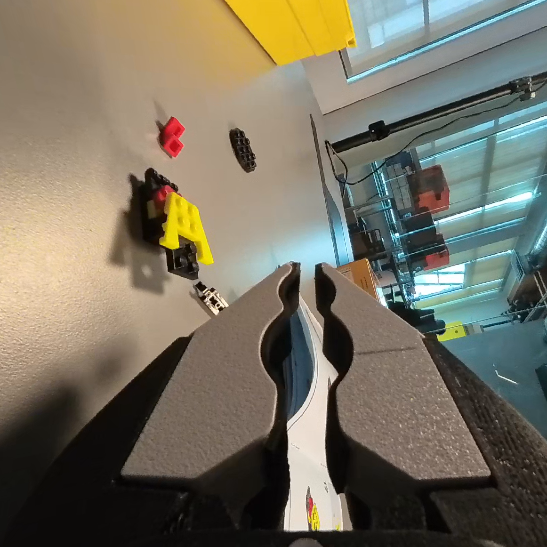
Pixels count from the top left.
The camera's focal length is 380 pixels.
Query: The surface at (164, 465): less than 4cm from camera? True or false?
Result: False
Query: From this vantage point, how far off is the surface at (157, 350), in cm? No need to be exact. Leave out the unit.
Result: 15
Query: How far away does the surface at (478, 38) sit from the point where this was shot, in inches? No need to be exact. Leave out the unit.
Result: 121
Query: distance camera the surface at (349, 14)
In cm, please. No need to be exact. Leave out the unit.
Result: 41
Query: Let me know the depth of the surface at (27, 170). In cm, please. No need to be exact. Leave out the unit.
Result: 12
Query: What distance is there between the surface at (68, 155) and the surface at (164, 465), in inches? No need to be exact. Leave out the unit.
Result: 4
